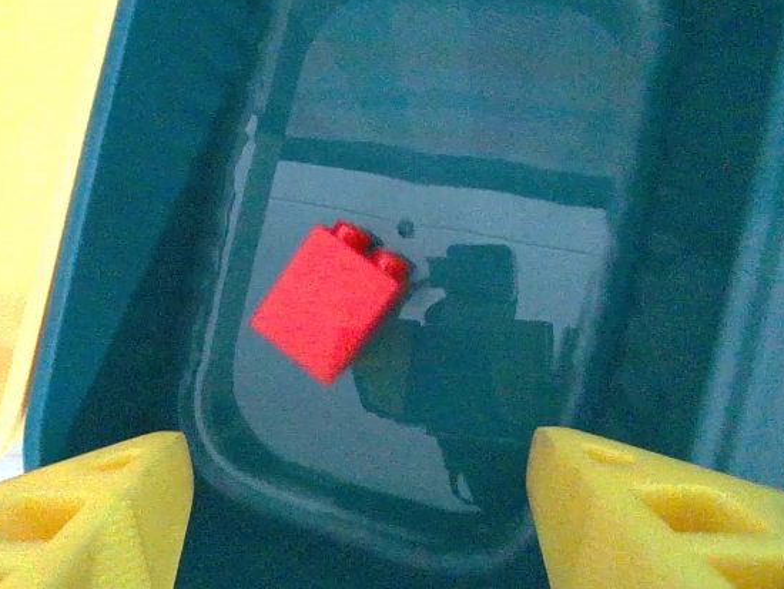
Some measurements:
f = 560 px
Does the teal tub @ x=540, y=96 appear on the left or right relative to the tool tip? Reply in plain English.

For alignment with the teal tub @ x=540, y=96, the direction of travel is right.

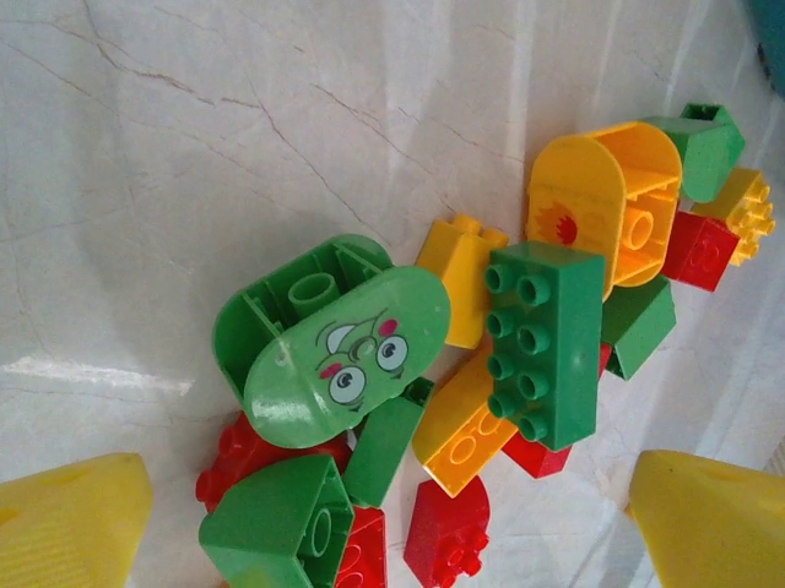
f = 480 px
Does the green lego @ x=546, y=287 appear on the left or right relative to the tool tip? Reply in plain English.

For alignment with the green lego @ x=546, y=287, the direction of travel is right.

